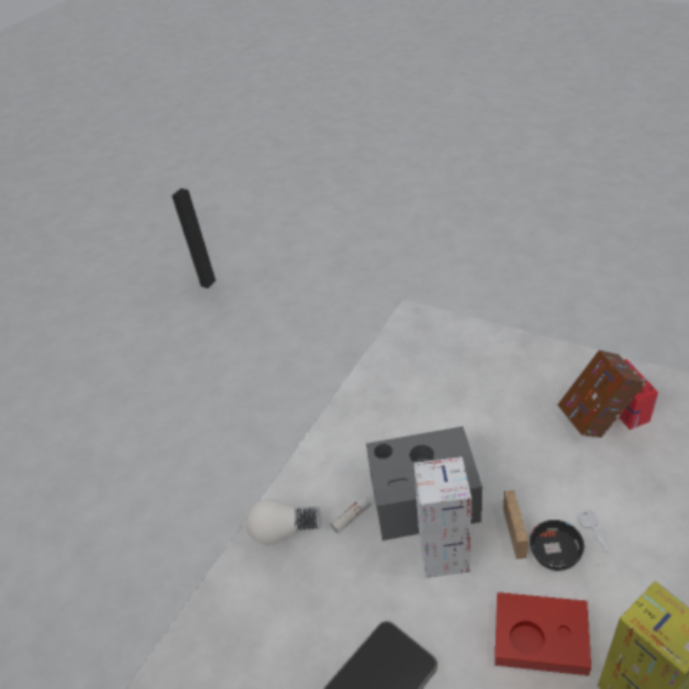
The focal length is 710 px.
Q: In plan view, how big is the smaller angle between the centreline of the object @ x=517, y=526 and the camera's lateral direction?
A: approx. 87°
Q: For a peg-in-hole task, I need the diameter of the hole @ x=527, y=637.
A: approx. 1.3 inches
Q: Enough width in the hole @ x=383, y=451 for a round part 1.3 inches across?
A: no
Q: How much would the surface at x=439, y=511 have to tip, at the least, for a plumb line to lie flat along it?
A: approx. 0°
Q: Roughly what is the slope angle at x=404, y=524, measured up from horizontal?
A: approx. 90°
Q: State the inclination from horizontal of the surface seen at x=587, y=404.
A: approx. 56°
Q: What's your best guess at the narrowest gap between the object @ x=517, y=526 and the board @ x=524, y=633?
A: approx. 1.9 inches
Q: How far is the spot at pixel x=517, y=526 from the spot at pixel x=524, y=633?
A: approx. 4.1 inches
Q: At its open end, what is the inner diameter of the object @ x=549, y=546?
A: approx. 2.1 inches
